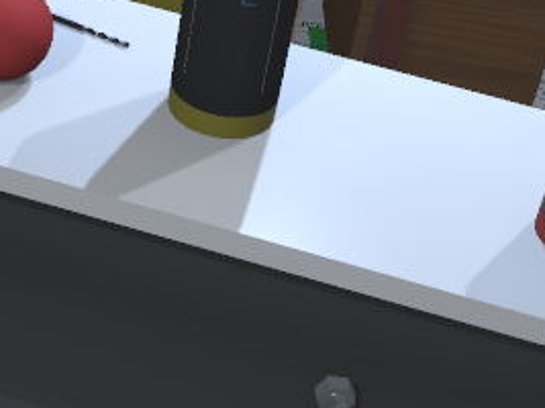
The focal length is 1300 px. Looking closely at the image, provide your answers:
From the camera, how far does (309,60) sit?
0.834 metres

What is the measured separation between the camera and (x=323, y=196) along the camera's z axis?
0.718 m

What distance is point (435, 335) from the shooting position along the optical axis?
0.727m

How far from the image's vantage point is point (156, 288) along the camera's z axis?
75.3cm

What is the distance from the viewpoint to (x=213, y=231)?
0.683 metres

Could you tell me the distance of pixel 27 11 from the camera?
72.3cm
